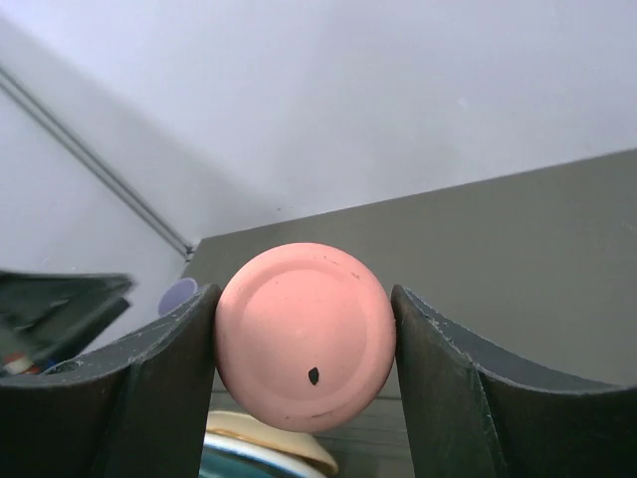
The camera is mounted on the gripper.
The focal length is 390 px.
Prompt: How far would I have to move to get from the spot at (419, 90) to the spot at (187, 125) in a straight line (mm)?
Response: 453 millimeters.

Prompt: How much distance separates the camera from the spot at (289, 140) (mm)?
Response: 752 millimeters.

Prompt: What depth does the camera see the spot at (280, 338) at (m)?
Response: 0.117 meters.

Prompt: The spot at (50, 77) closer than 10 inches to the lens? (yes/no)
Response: No.

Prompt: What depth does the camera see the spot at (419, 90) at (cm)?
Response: 61.9 centimeters.

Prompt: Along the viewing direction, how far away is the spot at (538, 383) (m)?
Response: 0.062 meters.

